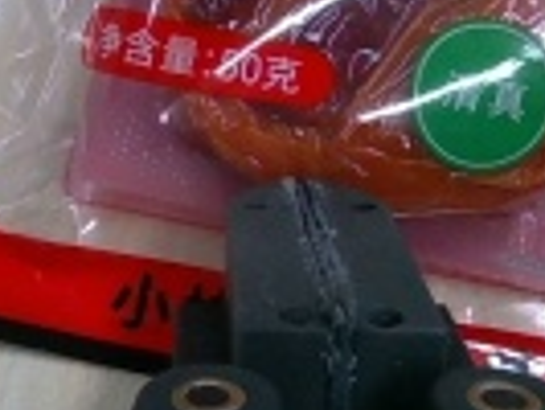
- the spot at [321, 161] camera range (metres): 0.095
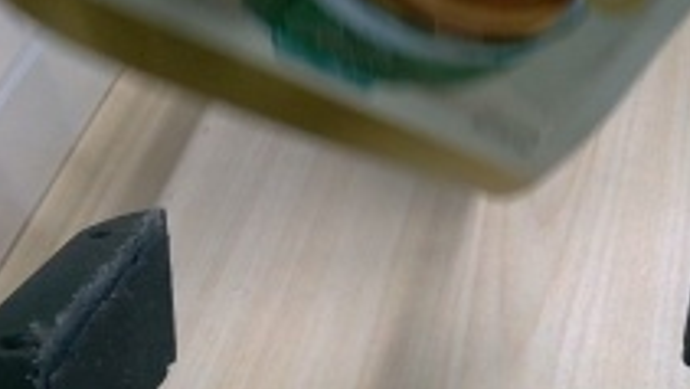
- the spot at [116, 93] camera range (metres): 0.217
